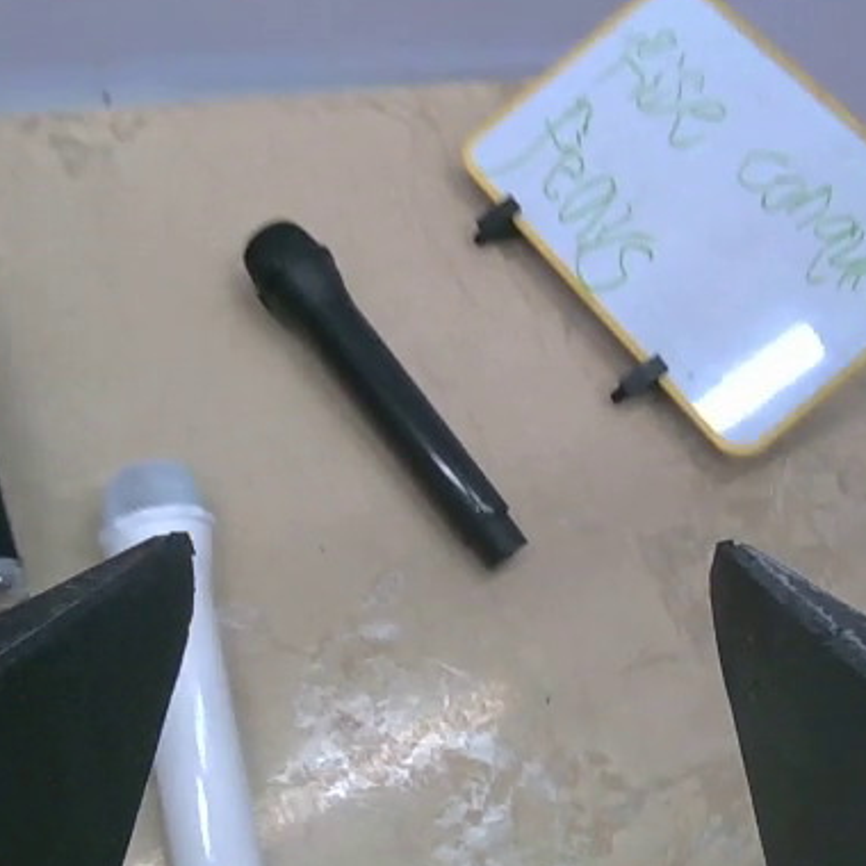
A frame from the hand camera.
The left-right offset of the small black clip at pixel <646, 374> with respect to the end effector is 10.2 cm right.
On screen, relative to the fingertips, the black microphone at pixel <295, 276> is higher.
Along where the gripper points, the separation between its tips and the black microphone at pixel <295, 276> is 30.3 cm.
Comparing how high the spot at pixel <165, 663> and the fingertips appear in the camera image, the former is lower.
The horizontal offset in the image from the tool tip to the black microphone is 10.3 cm left.
